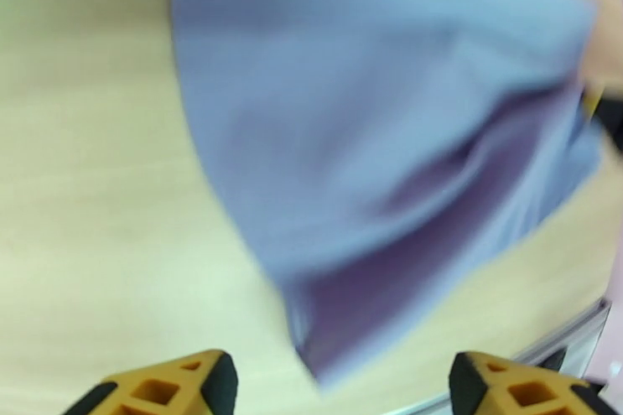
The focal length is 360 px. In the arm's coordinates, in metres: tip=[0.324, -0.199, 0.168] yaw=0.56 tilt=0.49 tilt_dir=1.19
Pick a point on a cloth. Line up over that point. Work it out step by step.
Cloth: pixel (381, 90)
Going straight down, the gripper lands at: (246, 225)
Offset right in the image ~ 0.098 m
Offset up in the image ~ 0.093 m
Image right, in the arm's axes = (cos(yaw), sin(yaw)) = (cos(0.56), sin(0.56)) = (0.847, 0.531)
Image up, in the arm's axes = (-sin(yaw), cos(yaw)) = (-0.531, 0.847)
Move = offset right * image right + offset up * image up = 0.098 * (0.847, 0.531) + 0.093 * (-0.531, 0.847) = (0.034, 0.131) m
New position = tip + move = (0.324, -0.199) + (0.034, 0.131) = (0.358, -0.068) m
Distance to move = sqrt(0.034**2 + 0.131**2) = 0.135 m
Lined up before moving (within 0.02 m)? 0.135 >= 0.02, so no
